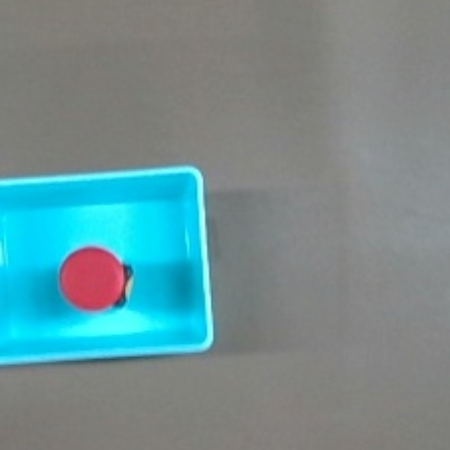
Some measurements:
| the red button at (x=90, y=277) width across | 0.04m |
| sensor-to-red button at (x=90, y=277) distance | 0.45m |
